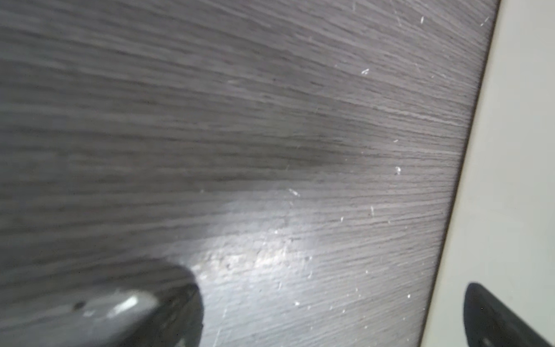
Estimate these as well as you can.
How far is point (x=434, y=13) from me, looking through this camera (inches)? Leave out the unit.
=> 4.8
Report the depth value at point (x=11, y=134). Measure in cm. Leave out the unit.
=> 7.4
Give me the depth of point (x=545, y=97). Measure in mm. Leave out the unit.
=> 125
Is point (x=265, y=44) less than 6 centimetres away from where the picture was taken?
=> No.
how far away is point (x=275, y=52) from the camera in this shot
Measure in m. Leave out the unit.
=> 0.094
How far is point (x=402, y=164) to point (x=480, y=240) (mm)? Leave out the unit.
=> 73
